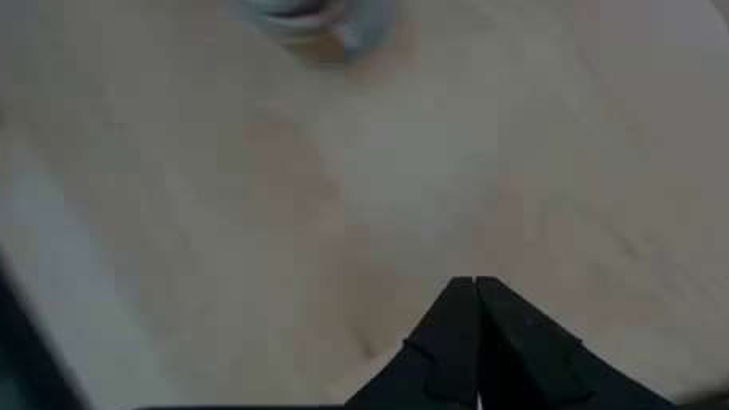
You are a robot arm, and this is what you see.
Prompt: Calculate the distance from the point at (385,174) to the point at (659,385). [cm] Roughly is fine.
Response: 11 centimetres

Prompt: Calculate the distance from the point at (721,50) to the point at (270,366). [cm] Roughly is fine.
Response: 18 centimetres

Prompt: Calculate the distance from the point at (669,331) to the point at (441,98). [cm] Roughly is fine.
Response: 10 centimetres

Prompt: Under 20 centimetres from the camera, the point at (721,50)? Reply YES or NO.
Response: YES

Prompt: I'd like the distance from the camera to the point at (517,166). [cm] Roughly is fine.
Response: 16 centimetres

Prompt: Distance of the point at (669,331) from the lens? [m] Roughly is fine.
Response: 0.15 metres

